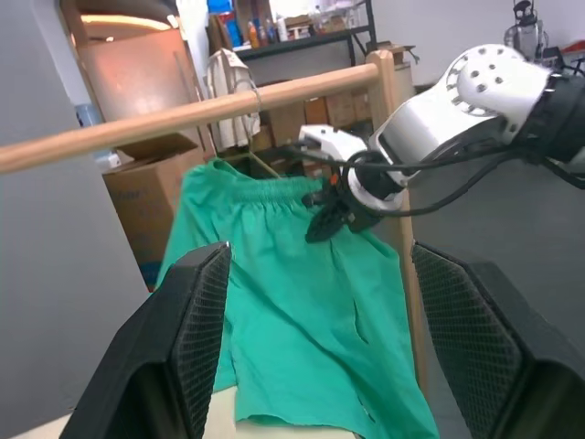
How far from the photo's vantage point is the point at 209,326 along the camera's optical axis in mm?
81

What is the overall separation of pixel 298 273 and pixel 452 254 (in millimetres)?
347

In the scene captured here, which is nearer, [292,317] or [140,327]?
[140,327]

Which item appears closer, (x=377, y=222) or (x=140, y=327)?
(x=140, y=327)

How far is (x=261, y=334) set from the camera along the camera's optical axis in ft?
1.381

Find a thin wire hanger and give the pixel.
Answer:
(255,157)

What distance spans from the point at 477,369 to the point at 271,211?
1.224ft

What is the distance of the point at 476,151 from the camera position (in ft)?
0.979

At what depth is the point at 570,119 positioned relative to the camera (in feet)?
0.855

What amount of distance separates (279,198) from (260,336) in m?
0.162

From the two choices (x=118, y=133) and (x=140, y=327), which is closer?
(x=140, y=327)

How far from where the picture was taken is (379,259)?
402 mm

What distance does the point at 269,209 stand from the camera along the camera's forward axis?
0.438 meters

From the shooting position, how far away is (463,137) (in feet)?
0.908

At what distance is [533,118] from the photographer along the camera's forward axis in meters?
0.268

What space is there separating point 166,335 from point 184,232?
0.419 meters

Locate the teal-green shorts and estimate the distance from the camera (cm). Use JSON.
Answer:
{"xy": [292, 301], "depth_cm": 42.5}

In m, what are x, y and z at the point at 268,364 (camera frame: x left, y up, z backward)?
(0.028, -0.159, -0.401)

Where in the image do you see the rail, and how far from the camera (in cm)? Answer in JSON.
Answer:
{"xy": [184, 114], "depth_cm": 38.2}

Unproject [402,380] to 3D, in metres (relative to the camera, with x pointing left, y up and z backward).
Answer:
(-0.110, -0.161, -0.363)
